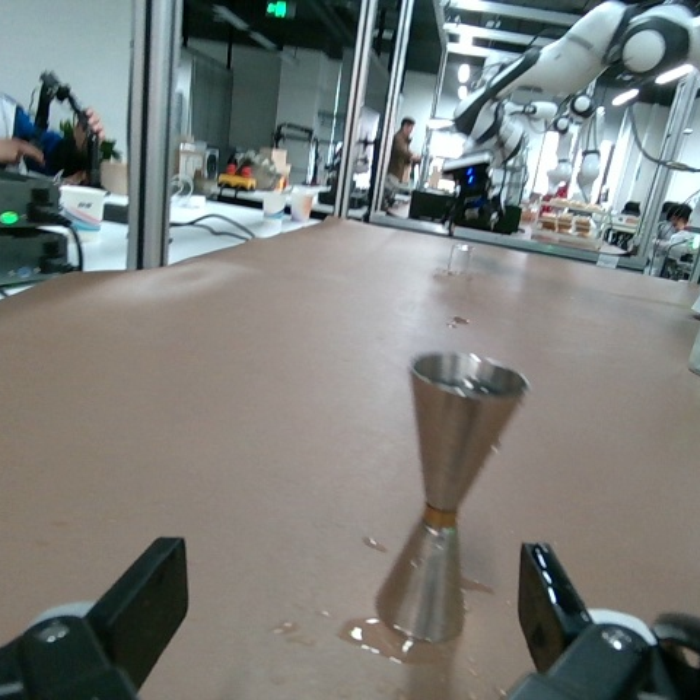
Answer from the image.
offset fingertips→the jigger at column 467, row 394, gripper frame, all three axes
Give it in centimetres. Leave out the unit. Positive means right and up and forward.
Answer:
[3.8, 4.5, 4.3]
